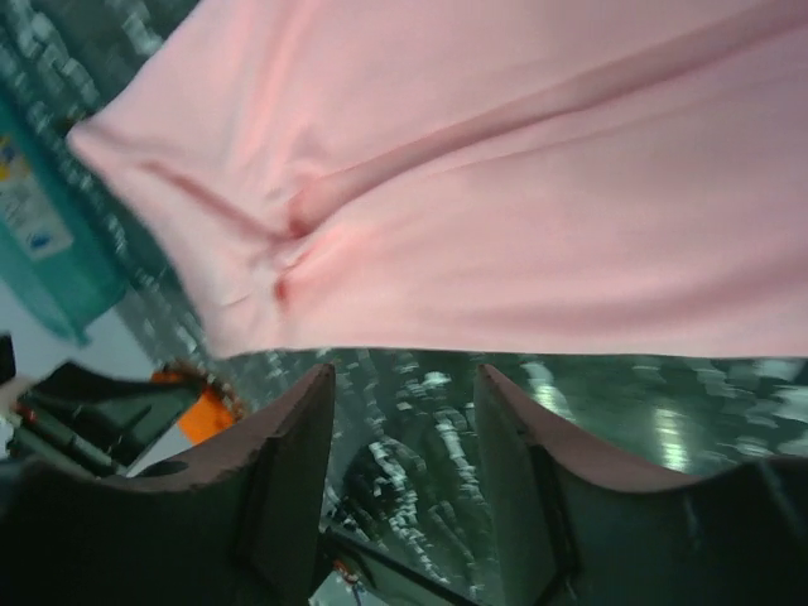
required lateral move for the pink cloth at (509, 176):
Right.
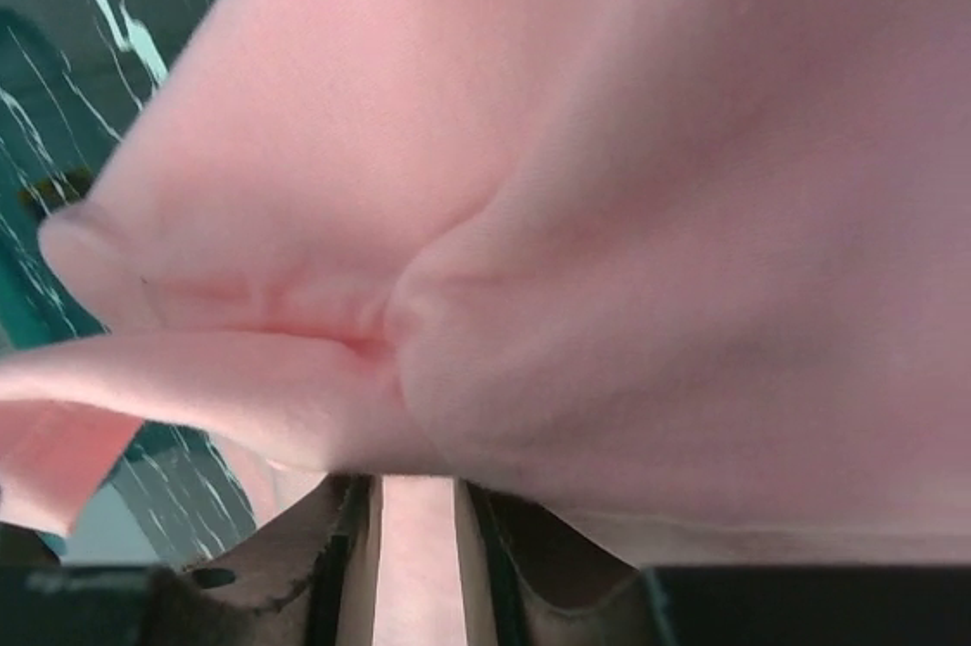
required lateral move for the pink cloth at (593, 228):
Right.
